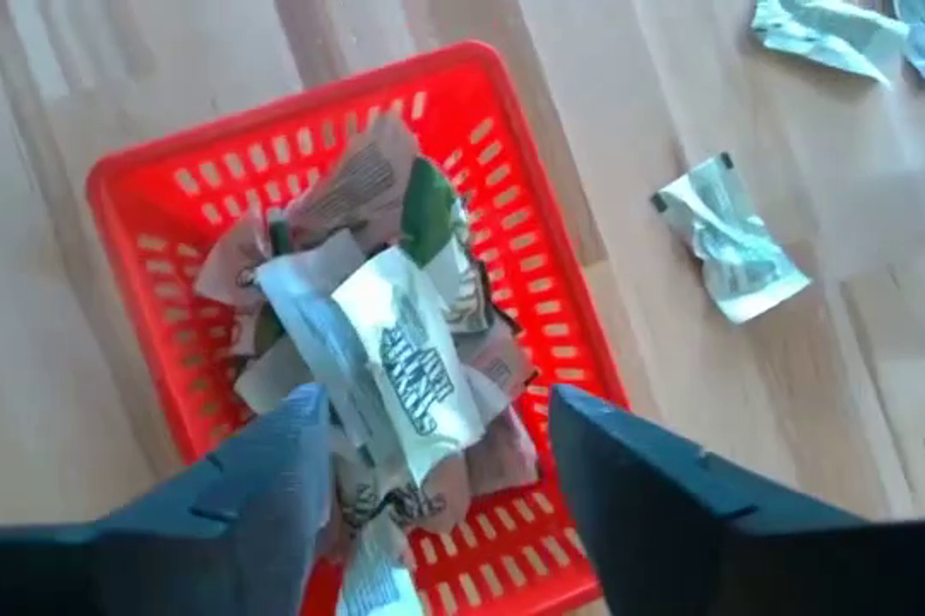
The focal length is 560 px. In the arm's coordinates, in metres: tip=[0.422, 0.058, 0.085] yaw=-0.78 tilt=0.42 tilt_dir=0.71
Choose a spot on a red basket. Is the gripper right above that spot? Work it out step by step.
Red basket: at (172, 189)
Going straight down, the gripper lands at: (423, 389)
Gap right in the picture ~ -0.070 m
Gap up in the picture ~ 0.055 m
Picture right, in the arm's axes = (cos(yaw), sin(yaw)) = (cos(-0.78), sin(-0.78)) = (0.711, -0.703)
Picture up, in the arm's axes = (-sin(yaw), cos(yaw)) = (0.703, 0.711)
Move = gap right * picture right + gap up * picture up = -0.070 * (0.711, -0.703) + 0.055 * (0.703, 0.711) = (-0.011, 0.088) m
New position = tip + move = (0.422, 0.058) + (-0.011, 0.088) = (0.411, 0.146) m
Distance to move = sqrt((-0.011)**2 + 0.088**2) = 0.089 m
Lined up (within 0.02 m)? 0.089 >= 0.02, so no
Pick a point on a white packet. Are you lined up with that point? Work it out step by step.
White packet: at (389, 300)
Going straight down, the gripper lands at: (423, 389)
Gap right in the picture ~ -0.009 m
Gap up in the picture ~ 0.023 m
Picture right, in the arm's axes = (cos(yaw), sin(yaw)) = (cos(-0.78), sin(-0.78)) = (0.711, -0.703)
Picture up, in the arm's axes = (-sin(yaw), cos(yaw)) = (0.703, 0.711)
Move = gap right * picture right + gap up * picture up = -0.009 * (0.711, -0.703) + 0.023 * (0.703, 0.711) = (0.010, 0.023) m
New position = tip + move = (0.422, 0.058) + (0.010, 0.023) = (0.432, 0.081) m
Distance to move = sqrt(0.010**2 + 0.023**2) = 0.025 m
Lined up (within 0.02 m)? 0.025 >= 0.02, so no
